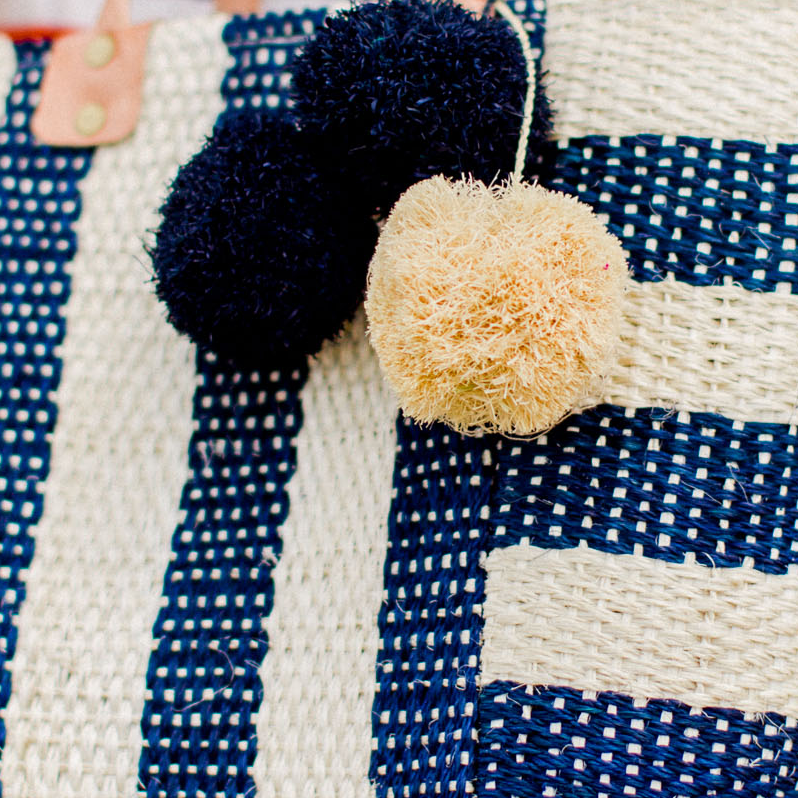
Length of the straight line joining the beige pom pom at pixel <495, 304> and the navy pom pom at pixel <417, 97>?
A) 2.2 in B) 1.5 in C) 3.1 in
C)
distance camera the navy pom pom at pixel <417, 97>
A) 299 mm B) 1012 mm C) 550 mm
B)
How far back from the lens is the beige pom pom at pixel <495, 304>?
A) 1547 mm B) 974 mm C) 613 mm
B)
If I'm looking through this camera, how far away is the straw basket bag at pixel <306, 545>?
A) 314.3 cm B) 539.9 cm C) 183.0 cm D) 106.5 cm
D)
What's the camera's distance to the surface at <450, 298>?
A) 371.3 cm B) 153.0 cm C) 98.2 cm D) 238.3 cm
C)
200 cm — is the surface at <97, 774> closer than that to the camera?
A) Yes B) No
A)
